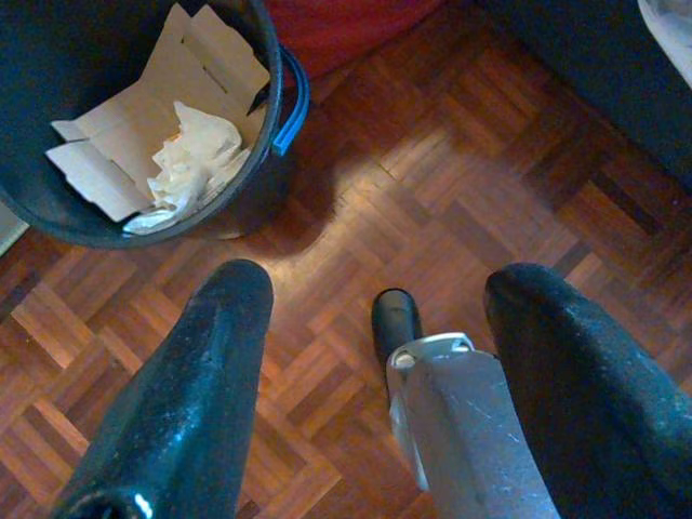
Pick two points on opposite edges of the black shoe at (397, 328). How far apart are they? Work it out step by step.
True size: about 6.6 cm
Edges: (373, 333), (419, 325)
Size in pixels = sqrt((419 - 373)^2 + (333 - 325)^2) = 47 px
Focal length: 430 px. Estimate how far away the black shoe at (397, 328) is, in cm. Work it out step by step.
Depth = focal length * true size / size in pixels = 430 * 6.6 / 47 = 60.4 cm
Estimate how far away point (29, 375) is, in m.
0.66
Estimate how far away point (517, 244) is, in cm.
62.6
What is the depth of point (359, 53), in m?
0.62
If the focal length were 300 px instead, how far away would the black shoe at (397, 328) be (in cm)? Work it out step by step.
Depth = focal length * true size / size in pixels = 300 * 6.6 / 47 = 42.1 cm
